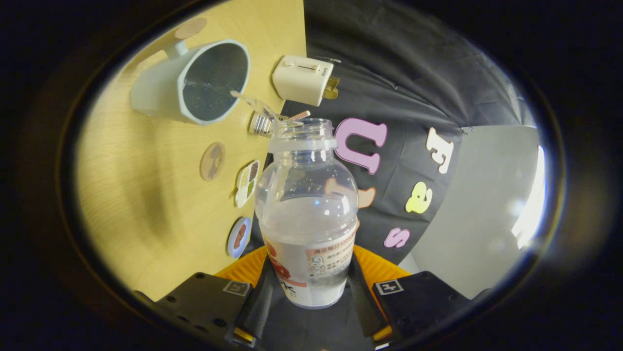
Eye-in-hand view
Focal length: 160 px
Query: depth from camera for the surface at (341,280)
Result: 4.1 inches
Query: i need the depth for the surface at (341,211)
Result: 3.4 inches
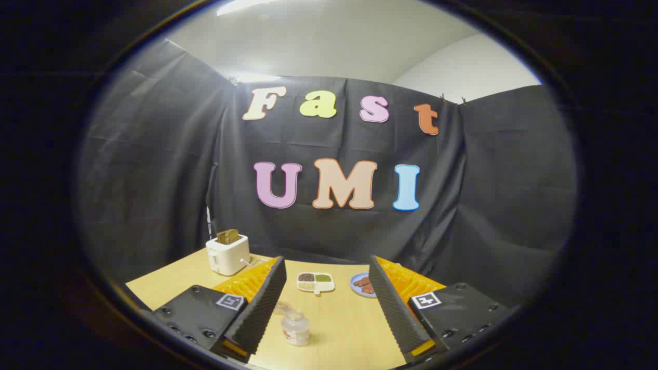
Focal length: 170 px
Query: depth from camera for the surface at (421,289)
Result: 2.9 inches
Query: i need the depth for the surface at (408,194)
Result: 35.6 inches
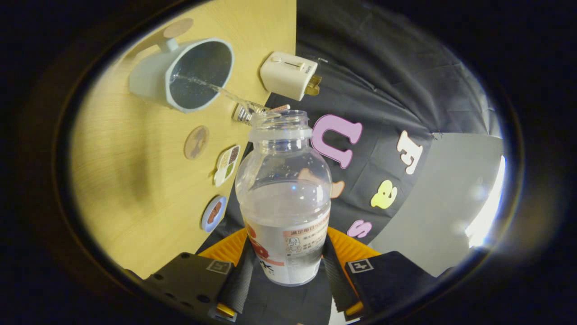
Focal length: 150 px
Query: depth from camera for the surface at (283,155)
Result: 3.4 inches
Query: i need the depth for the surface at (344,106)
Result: 31.3 inches
